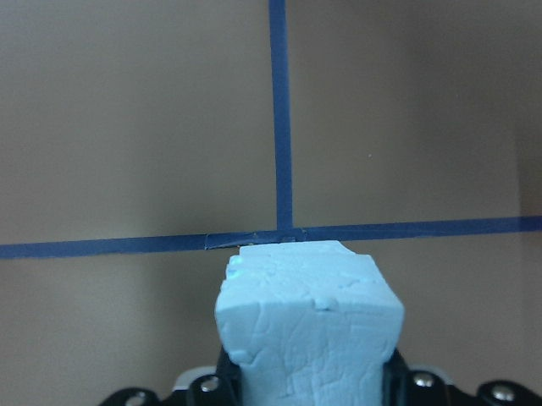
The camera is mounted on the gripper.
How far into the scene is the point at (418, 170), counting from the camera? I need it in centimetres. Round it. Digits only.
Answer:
25
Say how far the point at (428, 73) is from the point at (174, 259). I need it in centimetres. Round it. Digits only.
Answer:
20
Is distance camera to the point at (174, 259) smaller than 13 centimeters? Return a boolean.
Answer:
false
